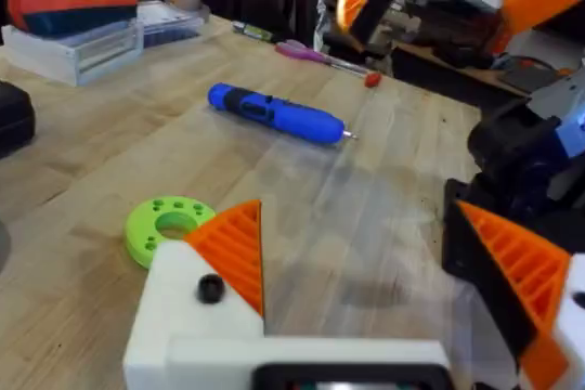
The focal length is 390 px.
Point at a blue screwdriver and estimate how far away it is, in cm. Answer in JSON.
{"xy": [276, 113], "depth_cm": 56.2}
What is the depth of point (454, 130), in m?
0.742
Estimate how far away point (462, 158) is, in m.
0.656
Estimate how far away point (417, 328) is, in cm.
35.6
